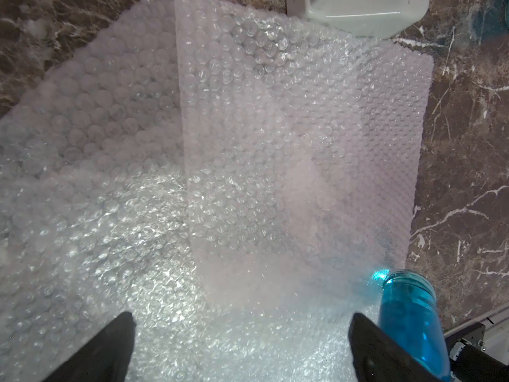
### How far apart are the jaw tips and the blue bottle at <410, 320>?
9.0 inches

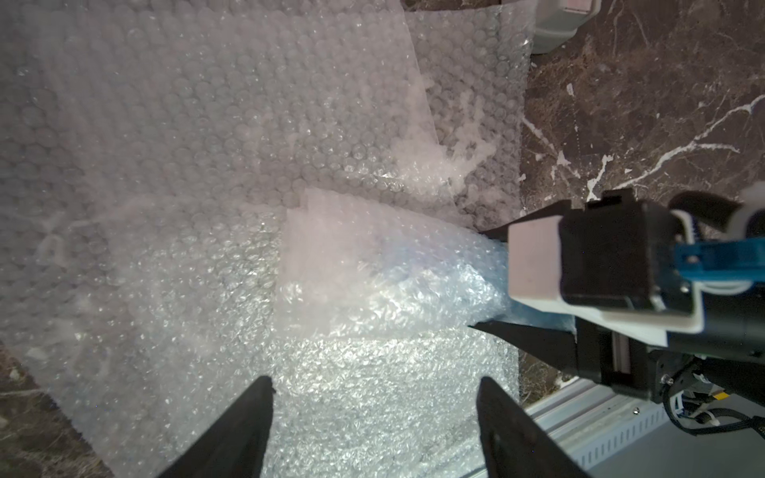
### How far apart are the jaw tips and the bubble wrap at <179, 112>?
7.2 inches

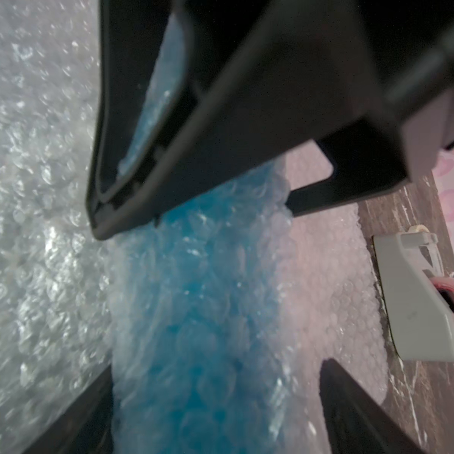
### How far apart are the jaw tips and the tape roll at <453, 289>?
10.0 inches

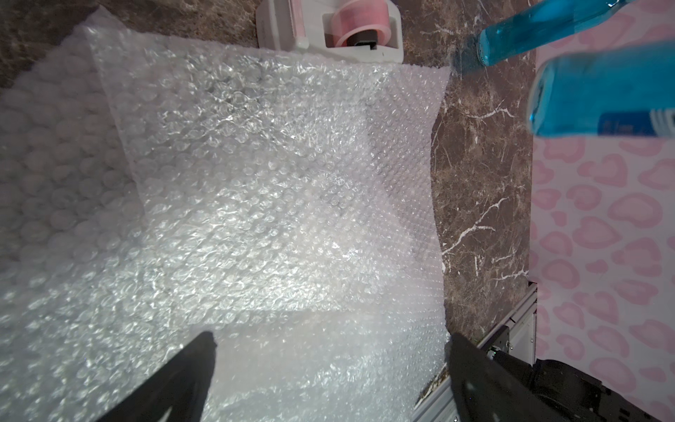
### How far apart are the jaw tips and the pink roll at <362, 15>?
7.7 inches

